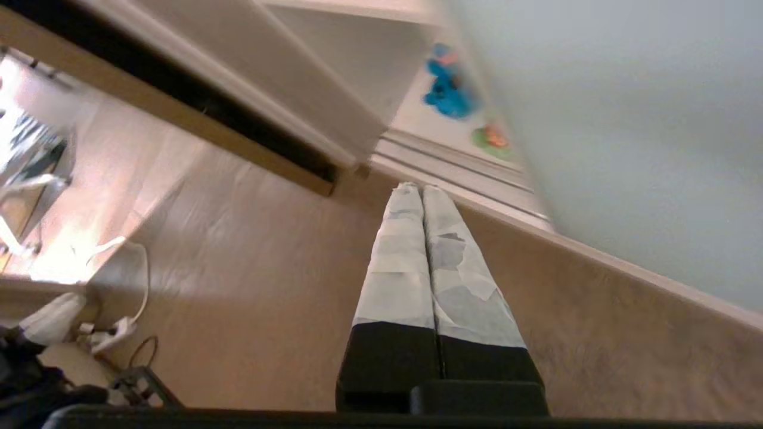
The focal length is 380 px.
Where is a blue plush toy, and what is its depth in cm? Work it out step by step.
Position in the image: (446, 97)
Edge pixels: (432, 59), (456, 118)
Apparent span = √((456 - 432)² + (118 - 59)²) = 64 px
True span ≈ 15.1 cm
Depth = focal length × true span / apparent span = 380 × 15.1 / 64 = 89.7 cm
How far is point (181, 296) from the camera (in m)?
1.354
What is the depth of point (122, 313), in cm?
151.9
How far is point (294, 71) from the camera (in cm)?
73.4
